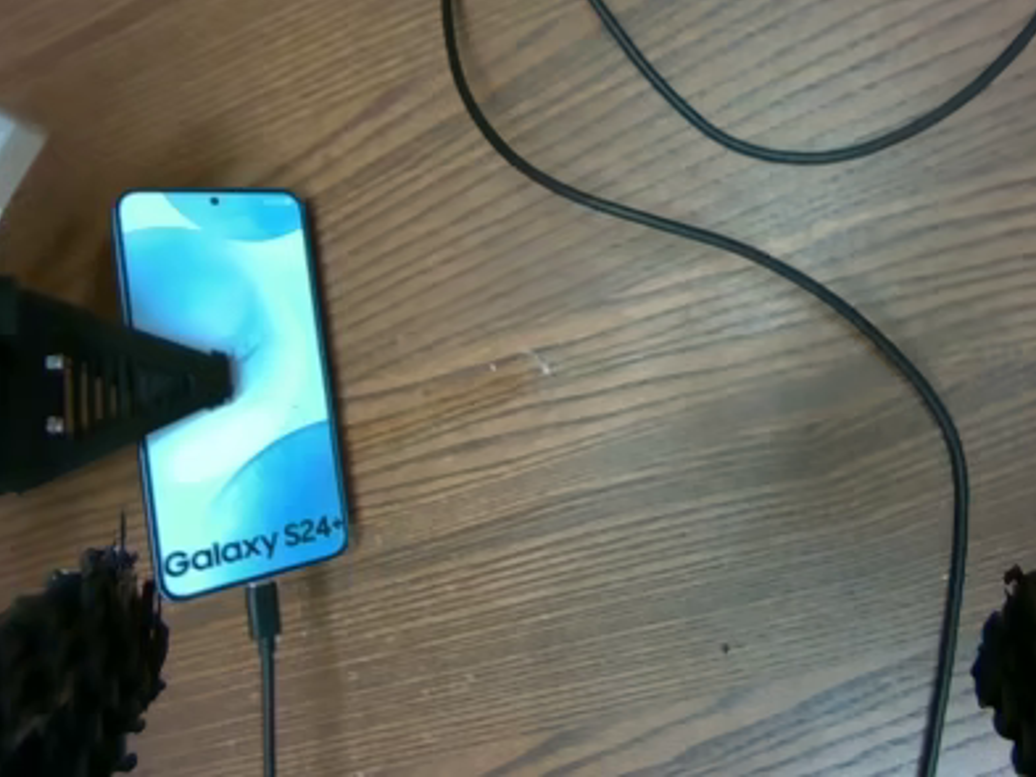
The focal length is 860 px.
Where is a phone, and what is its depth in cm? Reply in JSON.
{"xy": [212, 246], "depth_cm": 35.9}
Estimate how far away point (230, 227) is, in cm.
36.4
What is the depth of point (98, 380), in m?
0.305
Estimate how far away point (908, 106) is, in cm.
32.9
